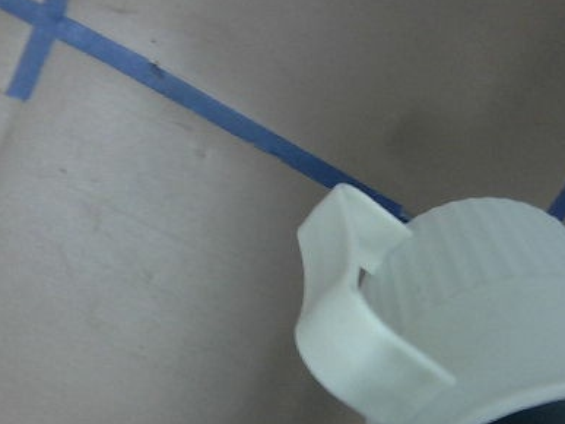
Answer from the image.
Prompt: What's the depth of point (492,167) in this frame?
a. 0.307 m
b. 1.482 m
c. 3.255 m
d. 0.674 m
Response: a. 0.307 m

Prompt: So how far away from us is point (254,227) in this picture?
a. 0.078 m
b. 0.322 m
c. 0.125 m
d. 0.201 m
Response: b. 0.322 m

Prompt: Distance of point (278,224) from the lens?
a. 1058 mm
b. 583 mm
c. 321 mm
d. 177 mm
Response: c. 321 mm

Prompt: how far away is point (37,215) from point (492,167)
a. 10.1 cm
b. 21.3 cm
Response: b. 21.3 cm

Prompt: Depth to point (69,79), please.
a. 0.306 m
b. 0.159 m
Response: a. 0.306 m

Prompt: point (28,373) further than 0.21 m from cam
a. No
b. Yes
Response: b. Yes

